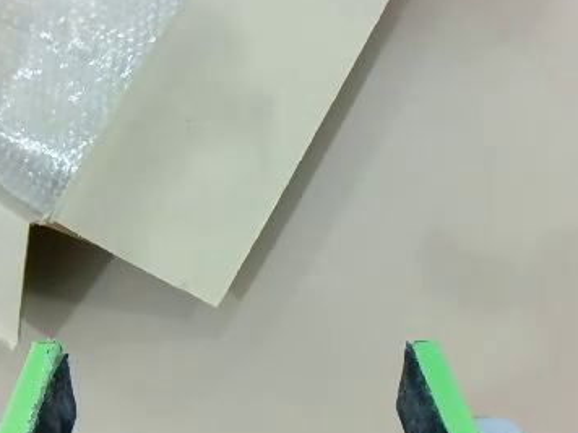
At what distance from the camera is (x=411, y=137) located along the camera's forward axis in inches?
17.63

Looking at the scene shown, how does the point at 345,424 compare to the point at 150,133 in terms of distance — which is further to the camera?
the point at 345,424

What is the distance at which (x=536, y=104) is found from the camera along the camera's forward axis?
0.45 metres

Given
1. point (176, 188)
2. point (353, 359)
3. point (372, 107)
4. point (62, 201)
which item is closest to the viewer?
point (62, 201)

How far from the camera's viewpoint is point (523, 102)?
0.45m

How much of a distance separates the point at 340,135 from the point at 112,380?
0.26 m

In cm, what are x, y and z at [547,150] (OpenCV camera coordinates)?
(20.8, -5.3, 43.9)

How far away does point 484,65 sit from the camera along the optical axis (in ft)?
1.50

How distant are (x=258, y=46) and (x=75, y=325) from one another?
25.5 centimetres

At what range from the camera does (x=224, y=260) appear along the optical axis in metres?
0.41

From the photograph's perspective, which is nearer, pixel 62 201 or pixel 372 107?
pixel 62 201

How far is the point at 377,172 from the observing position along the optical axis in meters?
0.44

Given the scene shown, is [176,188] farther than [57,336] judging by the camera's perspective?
No

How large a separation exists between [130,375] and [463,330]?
0.25 m

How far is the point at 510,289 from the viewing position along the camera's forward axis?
0.42 m

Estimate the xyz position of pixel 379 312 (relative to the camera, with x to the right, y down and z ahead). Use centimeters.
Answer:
(6.6, 7.0, 42.4)

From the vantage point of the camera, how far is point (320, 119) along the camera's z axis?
1.401 feet

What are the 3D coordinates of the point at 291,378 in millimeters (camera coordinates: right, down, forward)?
(2, 119, 419)

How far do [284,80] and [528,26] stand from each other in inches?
8.91

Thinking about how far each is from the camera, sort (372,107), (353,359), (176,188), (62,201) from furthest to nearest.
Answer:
(372,107) > (353,359) > (176,188) > (62,201)

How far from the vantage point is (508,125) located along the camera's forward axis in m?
0.45

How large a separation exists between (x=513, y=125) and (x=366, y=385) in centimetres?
23.3

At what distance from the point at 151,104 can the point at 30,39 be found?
20.1cm
